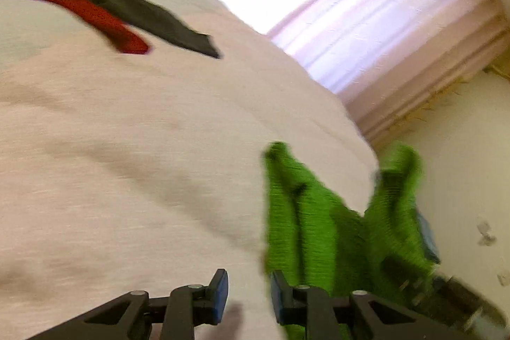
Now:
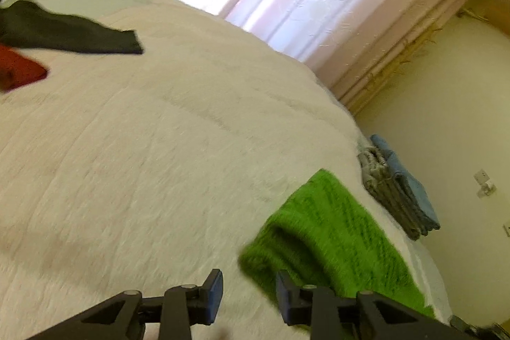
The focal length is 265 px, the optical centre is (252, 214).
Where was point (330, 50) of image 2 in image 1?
[361, 88]
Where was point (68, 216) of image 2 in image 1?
[180, 162]
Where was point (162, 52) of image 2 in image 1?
[230, 60]
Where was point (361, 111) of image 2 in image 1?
[382, 150]
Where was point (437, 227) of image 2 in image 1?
[438, 262]
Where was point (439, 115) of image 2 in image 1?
[453, 164]
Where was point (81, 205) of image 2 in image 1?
[189, 157]
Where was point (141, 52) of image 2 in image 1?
[216, 56]
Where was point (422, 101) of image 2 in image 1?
[439, 148]
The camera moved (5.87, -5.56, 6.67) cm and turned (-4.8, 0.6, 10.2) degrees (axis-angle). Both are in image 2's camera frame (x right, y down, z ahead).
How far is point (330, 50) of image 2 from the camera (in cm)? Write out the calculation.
Match in image 1: (361, 88)
Lens distortion: too large to triangulate
Estimated depth: about 157.7 cm
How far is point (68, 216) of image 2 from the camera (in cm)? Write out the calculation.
Match in image 1: (180, 162)
Lens distortion: too large to triangulate
Estimated depth: about 16.1 cm
